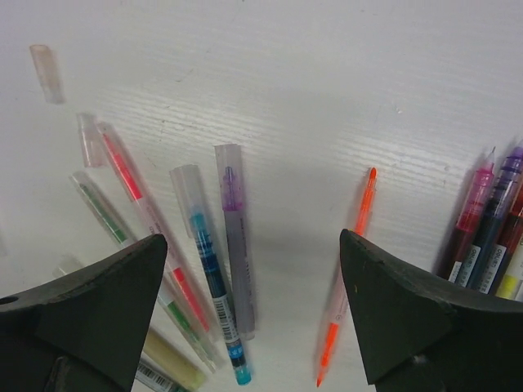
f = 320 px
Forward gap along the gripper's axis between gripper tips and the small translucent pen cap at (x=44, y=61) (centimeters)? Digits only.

11.1

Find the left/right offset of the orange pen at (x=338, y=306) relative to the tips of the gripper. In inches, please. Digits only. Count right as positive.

2.0

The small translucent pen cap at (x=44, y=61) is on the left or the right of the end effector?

left

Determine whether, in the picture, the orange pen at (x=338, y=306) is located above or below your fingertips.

below

